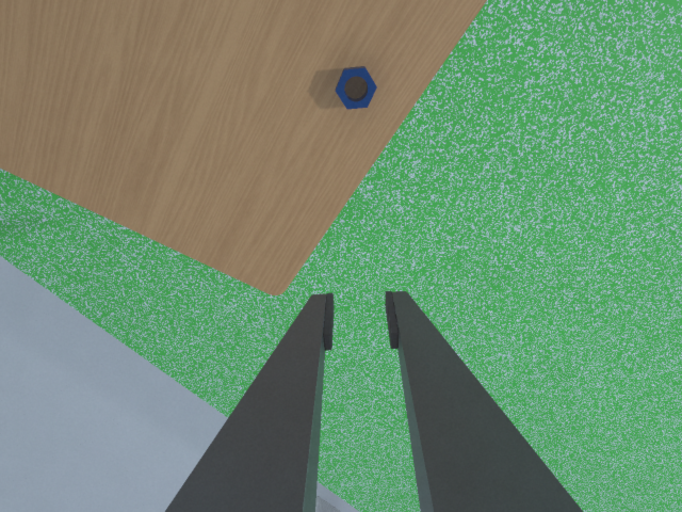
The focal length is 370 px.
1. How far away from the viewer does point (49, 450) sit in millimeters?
about 1502 mm
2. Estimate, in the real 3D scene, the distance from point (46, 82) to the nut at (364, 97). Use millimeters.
about 174 mm
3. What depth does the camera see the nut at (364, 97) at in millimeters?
about 197 mm
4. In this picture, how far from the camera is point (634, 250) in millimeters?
about 262 mm
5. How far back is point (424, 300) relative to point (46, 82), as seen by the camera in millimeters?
about 84 mm
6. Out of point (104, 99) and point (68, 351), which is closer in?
point (104, 99)
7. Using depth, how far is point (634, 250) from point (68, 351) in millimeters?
about 1477 mm
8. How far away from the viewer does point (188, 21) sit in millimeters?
about 187 mm
